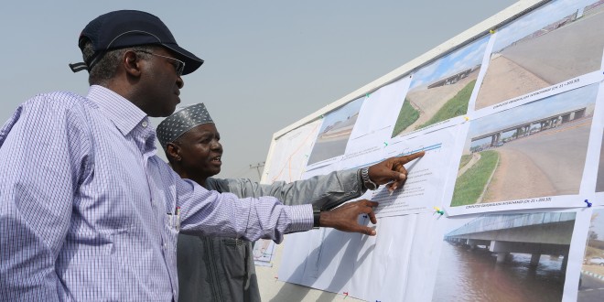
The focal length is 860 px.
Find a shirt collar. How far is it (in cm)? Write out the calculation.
Location: (117, 109)
Endpoints: (90, 88), (138, 124)
Apparent size = sqrt((138 - 90)^2 + (124 - 88)^2) = 60 px
True size: about 11.7 cm
Distance = focal length * true size / apparent size = 860 * 11.7 / 60 = 167.7 cm
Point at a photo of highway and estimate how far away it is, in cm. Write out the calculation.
Location: (528, 149)
Endpoints: (453, 193), (594, 107)
Apparent size = sqrt((594 - 453)^2 + (193 - 107)^2) = 165 px
True size: about 35.4 cm
Distance = focal length * true size / apparent size = 860 * 35.4 / 165 = 184.5 cm
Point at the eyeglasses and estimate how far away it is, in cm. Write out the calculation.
Location: (177, 62)
Endpoints: (136, 50), (184, 69)
Apparent size = sqrt((184 - 136)^2 + (69 - 50)^2) = 52 px
True size: about 10.5 cm
Distance = focal length * true size / apparent size = 860 * 10.5 / 52 = 173.7 cm
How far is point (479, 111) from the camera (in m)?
2.056
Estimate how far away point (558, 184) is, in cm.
172.6
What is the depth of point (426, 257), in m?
2.023
